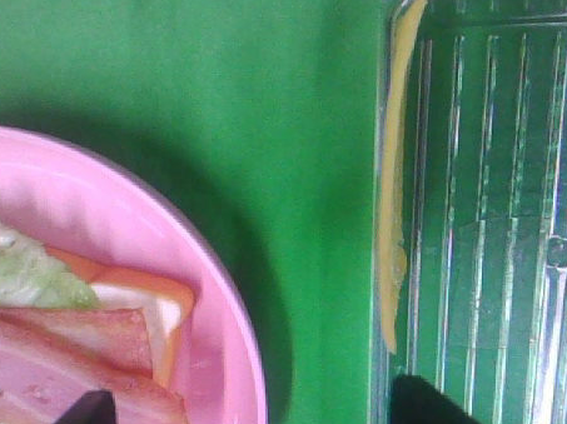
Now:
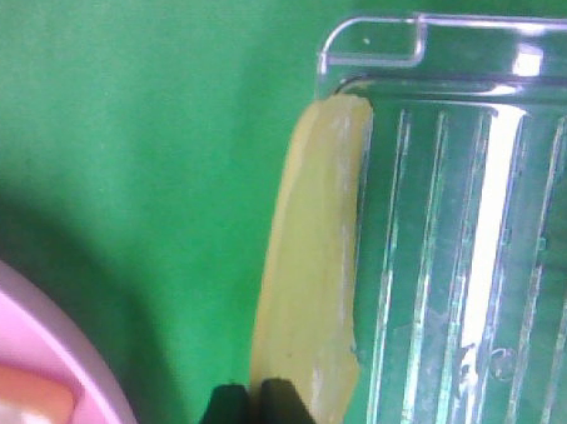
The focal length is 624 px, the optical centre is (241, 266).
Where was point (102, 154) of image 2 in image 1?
[212, 94]
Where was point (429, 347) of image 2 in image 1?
[492, 241]
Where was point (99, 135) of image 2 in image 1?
[210, 79]
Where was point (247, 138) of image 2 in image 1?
[327, 71]
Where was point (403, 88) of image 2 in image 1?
[457, 17]
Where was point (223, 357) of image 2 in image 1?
[313, 259]
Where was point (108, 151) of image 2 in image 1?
[217, 91]
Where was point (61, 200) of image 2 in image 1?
[181, 134]
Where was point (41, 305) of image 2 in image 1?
[171, 208]
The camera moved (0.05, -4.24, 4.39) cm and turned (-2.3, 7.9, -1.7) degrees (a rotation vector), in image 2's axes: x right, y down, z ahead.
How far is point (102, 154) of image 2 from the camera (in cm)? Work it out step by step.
Match in image 1: (212, 94)
Lens distortion: small
With the camera's turn undone = (212, 94) rotated by (2.3, -7.9, 1.7) degrees = (129, 62)
Parallax in y = 62 - 154 = -92 px
Pixels from centre = 62 - 266 = -204 px
Depth = (focal length × move down - pixels from centre × move ahead) / parallax = (624 × (-4.24) - (-204) × 4.39) / (-92) = (-2645.76 - (-895.56)) / (-92) = -1750.2 / (-92) = 19.0 cm
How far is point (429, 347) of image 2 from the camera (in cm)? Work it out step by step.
Match in image 1: (492, 241)
Lens distortion: small
With the camera's turn undone = (492, 241) rotated by (2.3, -7.9, 1.7) degrees = (398, 223)
Parallax in y = 223 - 347 = -124 px
Pixels from centre = 223 - 266 = -43 px
Depth = (focal length × move down - pixels from centre × move ahead) / parallax = (624 × (-4.24) - (-43) × 4.39) / (-124) = (-2645.76 - (-188.77)) / (-124) = -2456.99 / (-124) = 19.8 cm
